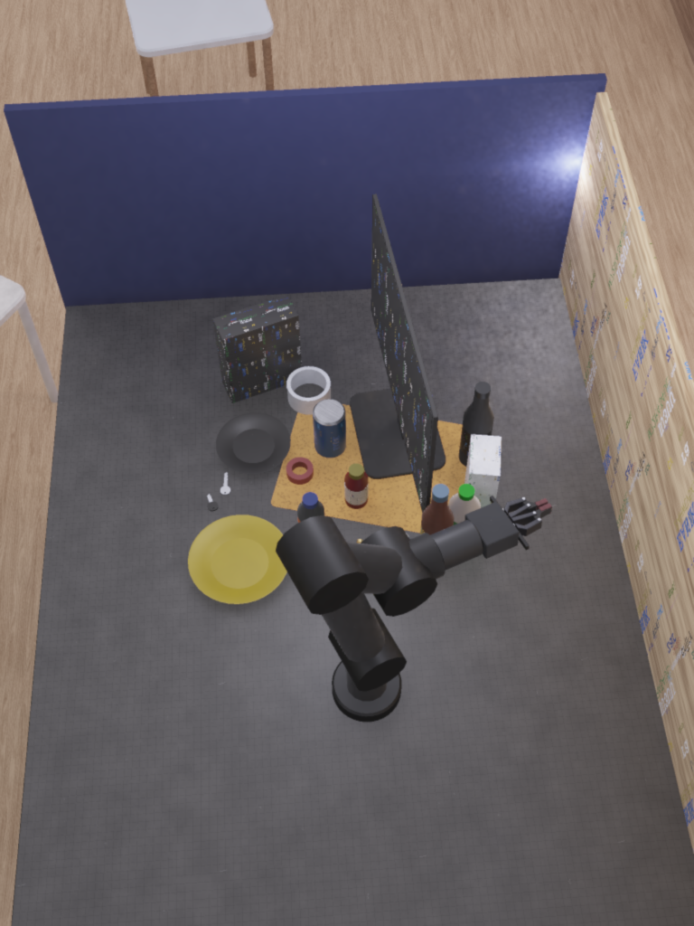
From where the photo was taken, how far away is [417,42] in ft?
14.309

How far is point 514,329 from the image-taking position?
8.492 ft

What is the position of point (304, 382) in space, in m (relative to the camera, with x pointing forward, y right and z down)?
(2.504, -0.091, -0.172)

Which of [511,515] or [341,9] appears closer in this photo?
[511,515]

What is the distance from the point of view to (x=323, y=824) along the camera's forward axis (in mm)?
1977

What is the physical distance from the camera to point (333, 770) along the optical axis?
2030mm

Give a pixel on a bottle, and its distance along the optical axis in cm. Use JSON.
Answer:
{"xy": [476, 420], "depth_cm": 225.4}

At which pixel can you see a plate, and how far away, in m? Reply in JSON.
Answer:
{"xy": [237, 559], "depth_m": 2.262}

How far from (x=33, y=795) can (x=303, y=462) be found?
0.815 m

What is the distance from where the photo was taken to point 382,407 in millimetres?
2457

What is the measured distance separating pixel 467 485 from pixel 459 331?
0.553 metres

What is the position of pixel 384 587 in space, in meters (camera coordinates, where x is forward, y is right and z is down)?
(1.742, 0.056, 0.186)

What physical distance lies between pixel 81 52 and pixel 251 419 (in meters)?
2.512

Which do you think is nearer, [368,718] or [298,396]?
[368,718]

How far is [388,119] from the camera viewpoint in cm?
229.6

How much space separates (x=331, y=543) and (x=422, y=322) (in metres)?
1.087

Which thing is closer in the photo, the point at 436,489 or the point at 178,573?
the point at 436,489

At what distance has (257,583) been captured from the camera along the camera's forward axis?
2230mm

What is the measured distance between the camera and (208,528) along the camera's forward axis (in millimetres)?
2282
